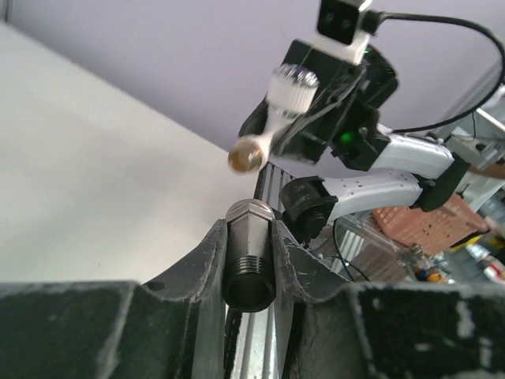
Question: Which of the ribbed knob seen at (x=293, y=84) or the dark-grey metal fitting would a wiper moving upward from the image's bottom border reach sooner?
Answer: the dark-grey metal fitting

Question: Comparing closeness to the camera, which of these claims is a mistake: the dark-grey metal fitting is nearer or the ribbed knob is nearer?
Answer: the ribbed knob is nearer

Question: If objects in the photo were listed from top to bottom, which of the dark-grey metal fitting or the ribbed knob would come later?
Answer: the dark-grey metal fitting

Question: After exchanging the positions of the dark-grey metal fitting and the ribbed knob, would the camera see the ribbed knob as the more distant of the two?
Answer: no

